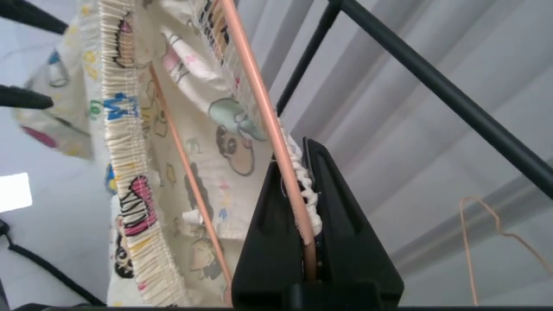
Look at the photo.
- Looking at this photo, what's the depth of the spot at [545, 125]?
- In this image, the depth of the spot at [545, 125] is roughly 57.6 centimeters.
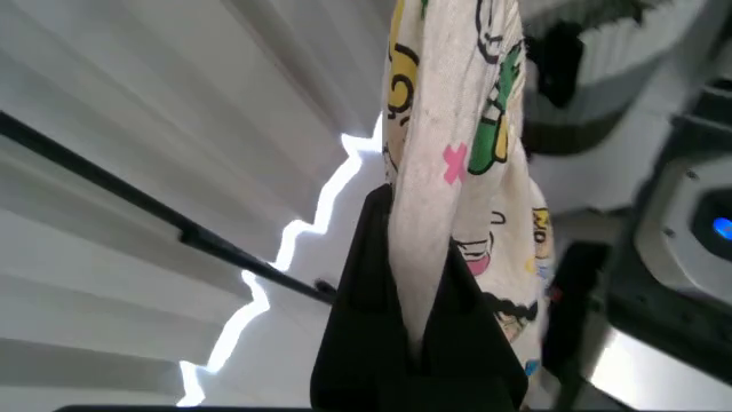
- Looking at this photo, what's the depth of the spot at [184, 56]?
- In this image, the depth of the spot at [184, 56] is roughly 85.5 centimeters.
